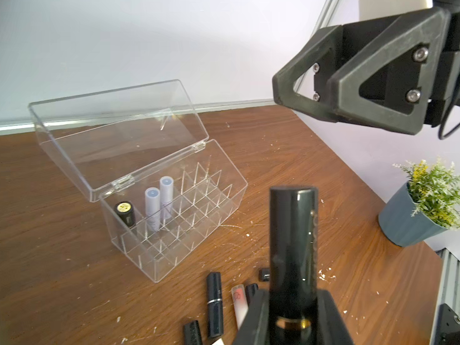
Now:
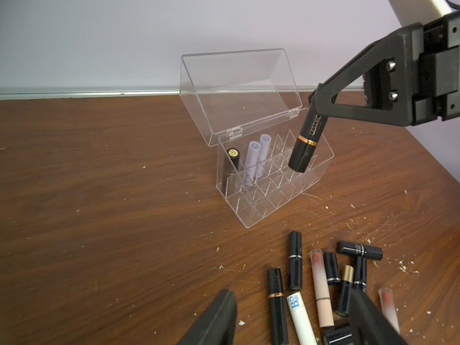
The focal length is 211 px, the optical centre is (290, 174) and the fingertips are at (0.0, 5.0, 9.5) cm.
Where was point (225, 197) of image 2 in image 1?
[125, 252]
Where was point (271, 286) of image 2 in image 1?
[187, 343]
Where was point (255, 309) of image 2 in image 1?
out of view
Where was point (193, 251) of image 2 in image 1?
[83, 333]
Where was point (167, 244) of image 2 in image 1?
[43, 335]
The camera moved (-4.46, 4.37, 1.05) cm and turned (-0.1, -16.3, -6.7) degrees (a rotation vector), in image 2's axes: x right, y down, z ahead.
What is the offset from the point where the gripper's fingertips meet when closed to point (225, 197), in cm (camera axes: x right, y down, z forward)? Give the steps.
Same point in image 1: (125, 252)
Lens distortion: small, but non-square pixels can throw off triangulation
Depth by eye ≈ 32.9 cm
Right of the camera ≈ -10.1 cm
Down from the camera ≈ 3.3 cm
From the fingertips = (right, down, depth) - fingertips = (-10.1, 3.3, 32.9) - (0.0, 5.0, 9.5) = (-10.1, -1.7, 23.4) cm
Would closing now pinch that exact spot? no
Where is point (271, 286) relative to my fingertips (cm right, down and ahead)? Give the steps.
Same point in image 1: (187, 343)
Lens distortion: small
Corrected for the turn = (187, 343) rotated by (0.1, 16.3, 6.7) degrees = (237, 317)
Disparity in x = 237 - 271 = -34 px
Pixels from centre = 237 - 290 = -53 px
Depth = (focal length · move right - pixels from centre · move ahead) / disparity = (211 · (-4.46) - (-53) · 1.05) / (-34) = (-941.06 - (-55.65)) / (-34) = -885.41 / (-34) = 26.0 cm
Right of the camera ≈ -2.3 cm
Down from the camera ≈ 12.8 cm
From the fingertips = (right, down, depth) - fingertips = (-2.3, 12.8, 26.0) - (0.0, 5.0, 9.5) = (-2.3, 7.8, 16.5) cm
Would closing now pinch that exact spot? no
